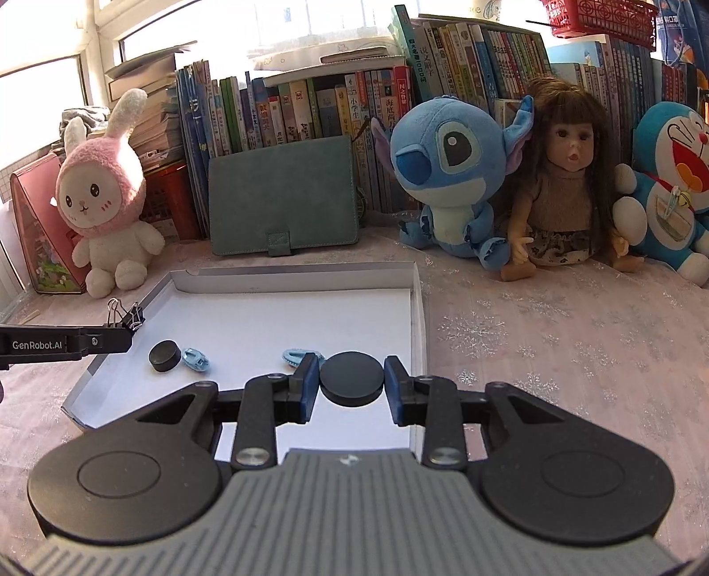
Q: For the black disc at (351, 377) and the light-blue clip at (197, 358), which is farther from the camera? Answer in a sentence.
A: Between the black disc at (351, 377) and the light-blue clip at (197, 358), the object deeper in the scene is the light-blue clip.
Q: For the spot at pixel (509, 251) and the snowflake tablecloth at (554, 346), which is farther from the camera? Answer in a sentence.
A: Between the spot at pixel (509, 251) and the snowflake tablecloth at (554, 346), the object deeper in the scene is the spot at pixel (509, 251).
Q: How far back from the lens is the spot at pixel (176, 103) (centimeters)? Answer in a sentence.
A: The spot at pixel (176, 103) has a depth from the camera of 40.0 centimeters.
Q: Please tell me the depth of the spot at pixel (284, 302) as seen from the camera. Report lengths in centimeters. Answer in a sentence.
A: Looking through the camera, the spot at pixel (284, 302) is about 34.0 centimeters away.
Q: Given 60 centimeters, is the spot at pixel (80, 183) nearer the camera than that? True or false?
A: True.
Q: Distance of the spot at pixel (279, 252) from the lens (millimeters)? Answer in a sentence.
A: Along the camera's viewing axis, the spot at pixel (279, 252) is 434 millimeters out.
